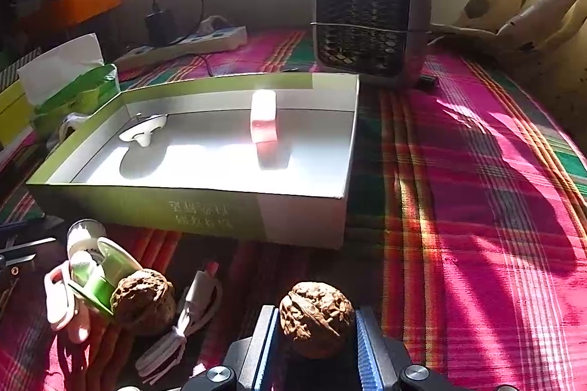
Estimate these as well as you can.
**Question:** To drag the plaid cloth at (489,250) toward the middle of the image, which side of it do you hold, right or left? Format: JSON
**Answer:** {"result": "left"}

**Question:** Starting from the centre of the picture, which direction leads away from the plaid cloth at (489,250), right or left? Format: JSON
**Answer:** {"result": "left"}

